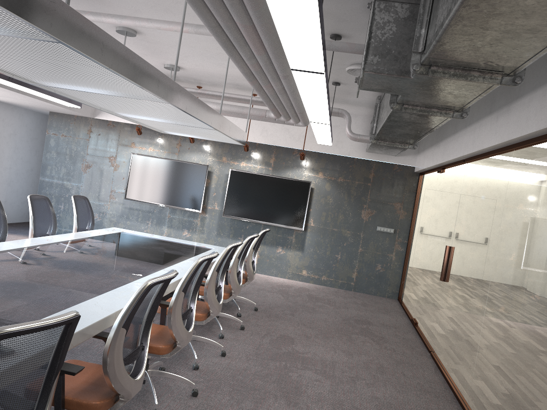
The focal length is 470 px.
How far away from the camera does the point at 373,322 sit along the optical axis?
6.96 m

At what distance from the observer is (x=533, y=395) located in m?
3.09

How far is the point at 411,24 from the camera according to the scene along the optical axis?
3.46 m

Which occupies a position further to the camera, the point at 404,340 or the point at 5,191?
the point at 5,191

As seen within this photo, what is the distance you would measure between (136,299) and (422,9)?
2.52 m

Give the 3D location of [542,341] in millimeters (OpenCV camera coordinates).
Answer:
(1756, 895, 3093)

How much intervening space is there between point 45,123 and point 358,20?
362 inches

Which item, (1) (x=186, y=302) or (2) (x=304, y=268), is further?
(2) (x=304, y=268)

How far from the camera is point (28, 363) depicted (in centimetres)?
176

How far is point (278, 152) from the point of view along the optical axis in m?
9.24

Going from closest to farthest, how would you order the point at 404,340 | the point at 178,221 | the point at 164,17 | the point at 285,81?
the point at 285,81
the point at 164,17
the point at 404,340
the point at 178,221

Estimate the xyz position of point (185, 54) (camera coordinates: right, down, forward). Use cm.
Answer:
(-122, -209, 659)

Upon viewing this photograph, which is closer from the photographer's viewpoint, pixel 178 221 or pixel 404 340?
pixel 404 340

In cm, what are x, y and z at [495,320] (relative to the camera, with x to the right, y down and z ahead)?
(186, 96, 396)

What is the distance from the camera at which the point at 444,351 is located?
5346 millimetres

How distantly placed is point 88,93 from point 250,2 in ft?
7.33

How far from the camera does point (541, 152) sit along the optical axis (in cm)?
360

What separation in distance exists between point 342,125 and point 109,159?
4.76 metres

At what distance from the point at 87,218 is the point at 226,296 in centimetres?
276

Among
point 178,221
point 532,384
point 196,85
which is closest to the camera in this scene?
point 532,384

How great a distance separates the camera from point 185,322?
12.1ft

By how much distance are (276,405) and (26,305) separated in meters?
2.03

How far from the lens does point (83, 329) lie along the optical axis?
2708 mm
